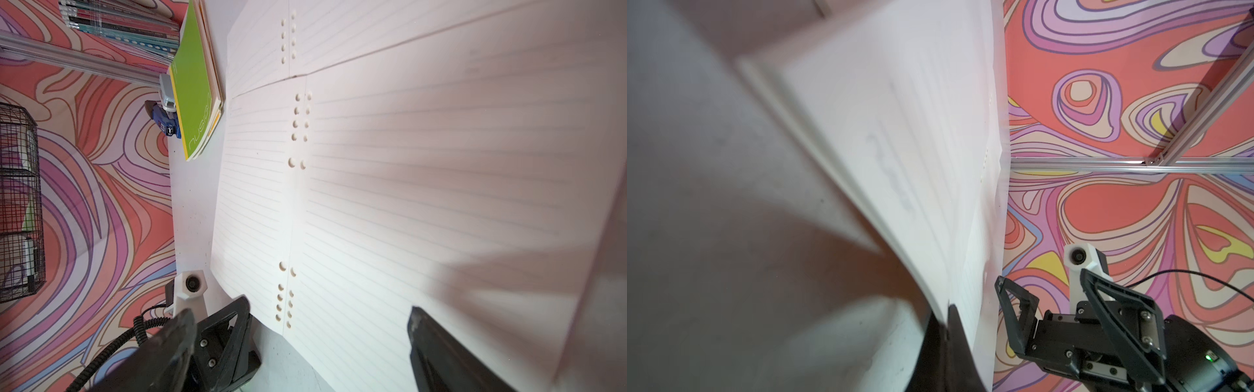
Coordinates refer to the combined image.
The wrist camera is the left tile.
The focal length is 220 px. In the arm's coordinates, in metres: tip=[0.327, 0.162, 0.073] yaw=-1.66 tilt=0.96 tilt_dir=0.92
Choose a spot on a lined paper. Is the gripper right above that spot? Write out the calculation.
Lined paper: at (424, 176)
Going straight down, the gripper lands at: (378, 286)
Offset right in the image ≈ 0.026 m
Offset up in the image ≈ 0.061 m
Image right, in the arm's axes = (cos(yaw), sin(yaw)) = (cos(-1.66), sin(-1.66)) = (-0.089, -0.996)
Image up, in the arm's axes = (-sin(yaw), cos(yaw)) = (0.996, -0.089)
Move = offset right × image right + offset up × image up = 0.026 × (-0.089, -0.996) + 0.061 × (0.996, -0.089) = (0.058, -0.031) m
Target = tip + move = (0.327, 0.162) + (0.058, -0.031) = (0.385, 0.131) m
Distance to move = √(0.058² + (-0.031)²) = 0.066 m
Lined up (within 0.02 m)? 0.066 ≥ 0.02, so no
